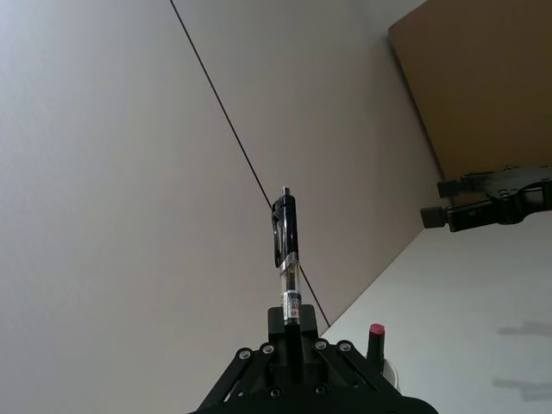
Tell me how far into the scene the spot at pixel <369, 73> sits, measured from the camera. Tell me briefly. 831 mm or so.
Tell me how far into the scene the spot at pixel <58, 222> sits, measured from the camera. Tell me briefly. 413 mm or so.
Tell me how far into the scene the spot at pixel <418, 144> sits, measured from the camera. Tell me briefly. 907 mm or so.
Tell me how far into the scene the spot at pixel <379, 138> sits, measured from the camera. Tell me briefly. 814 mm or so.
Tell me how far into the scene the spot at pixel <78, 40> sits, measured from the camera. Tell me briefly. 462 mm or so.
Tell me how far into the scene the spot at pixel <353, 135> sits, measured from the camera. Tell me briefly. 759 mm or so.
